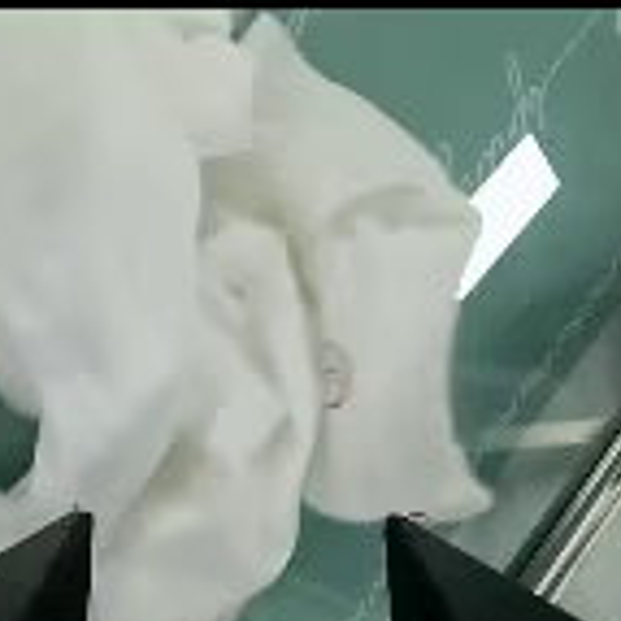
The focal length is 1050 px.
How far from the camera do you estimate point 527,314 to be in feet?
1.817

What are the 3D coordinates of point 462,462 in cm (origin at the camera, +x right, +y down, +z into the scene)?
(7.6, 7.6, 52.5)

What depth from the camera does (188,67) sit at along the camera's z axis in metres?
0.399

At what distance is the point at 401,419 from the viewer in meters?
0.472

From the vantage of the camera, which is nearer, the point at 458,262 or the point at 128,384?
the point at 128,384

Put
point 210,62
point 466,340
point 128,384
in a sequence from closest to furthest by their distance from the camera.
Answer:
point 128,384, point 210,62, point 466,340

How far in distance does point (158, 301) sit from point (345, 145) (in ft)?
0.468

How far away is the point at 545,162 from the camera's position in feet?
1.814

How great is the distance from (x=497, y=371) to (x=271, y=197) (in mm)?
178

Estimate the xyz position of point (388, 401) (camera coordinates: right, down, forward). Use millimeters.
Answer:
(35, 41, 465)

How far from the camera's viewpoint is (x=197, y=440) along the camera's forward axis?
35.9cm

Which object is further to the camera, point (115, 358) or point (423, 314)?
point (423, 314)

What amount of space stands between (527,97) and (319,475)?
0.744 feet

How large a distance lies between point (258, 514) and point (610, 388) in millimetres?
296

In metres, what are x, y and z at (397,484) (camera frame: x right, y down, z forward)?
(0.040, 0.080, 0.479)

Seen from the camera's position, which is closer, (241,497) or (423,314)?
(241,497)

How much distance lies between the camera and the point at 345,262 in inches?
17.42

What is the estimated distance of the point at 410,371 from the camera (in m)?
0.467

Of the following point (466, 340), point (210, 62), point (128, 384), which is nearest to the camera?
point (128, 384)

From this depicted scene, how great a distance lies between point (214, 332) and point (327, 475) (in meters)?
0.111

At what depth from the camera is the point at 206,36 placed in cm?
40.7

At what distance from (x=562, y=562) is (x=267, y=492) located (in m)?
0.259

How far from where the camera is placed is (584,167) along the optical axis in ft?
1.874
